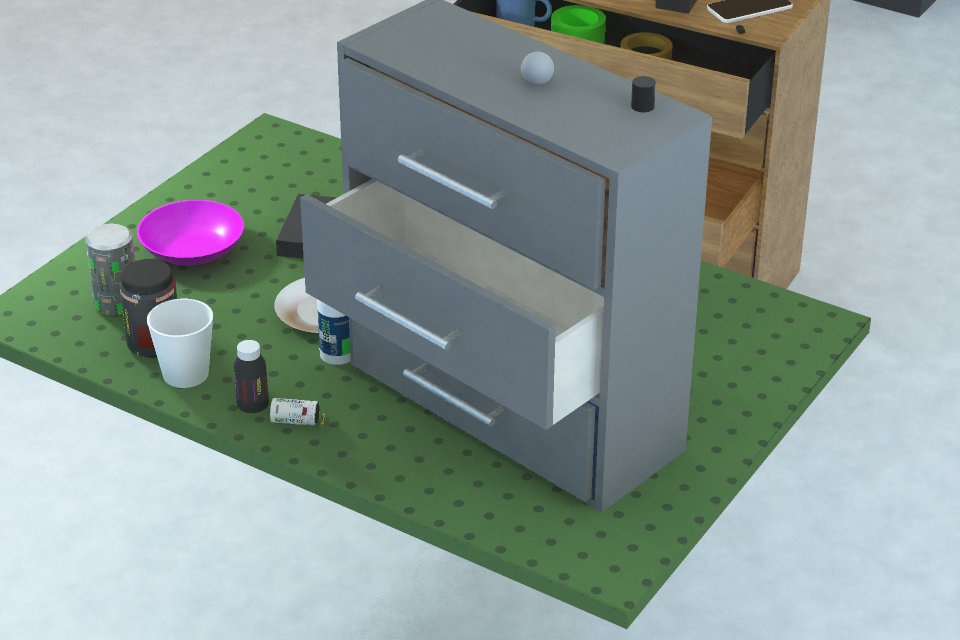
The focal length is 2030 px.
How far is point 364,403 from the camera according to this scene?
2.764 metres

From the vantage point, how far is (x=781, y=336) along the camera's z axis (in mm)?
2892

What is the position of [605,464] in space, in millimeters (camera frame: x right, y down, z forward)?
(157, 181, 2538)

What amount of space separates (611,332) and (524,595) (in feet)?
3.684

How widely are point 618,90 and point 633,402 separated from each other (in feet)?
1.277

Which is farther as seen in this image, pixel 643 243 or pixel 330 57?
pixel 330 57

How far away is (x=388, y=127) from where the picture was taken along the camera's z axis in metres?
2.524

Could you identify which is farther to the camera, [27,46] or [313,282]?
[27,46]

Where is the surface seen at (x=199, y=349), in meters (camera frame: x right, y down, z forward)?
(-0.381, 0.040, 2.755)

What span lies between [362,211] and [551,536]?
0.497 m

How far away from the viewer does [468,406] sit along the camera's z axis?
2.608 m

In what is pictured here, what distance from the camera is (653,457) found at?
262.5 centimetres

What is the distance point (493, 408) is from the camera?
2626mm

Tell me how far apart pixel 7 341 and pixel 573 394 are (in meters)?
0.895

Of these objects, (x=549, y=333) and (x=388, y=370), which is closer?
(x=549, y=333)

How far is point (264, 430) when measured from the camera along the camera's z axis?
2716 millimetres

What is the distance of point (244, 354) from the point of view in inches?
106.20

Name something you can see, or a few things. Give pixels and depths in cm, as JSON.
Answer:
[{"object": "ball", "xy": [537, 68], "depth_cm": 242.6}, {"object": "cup", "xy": [182, 340], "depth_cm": 272.9}]
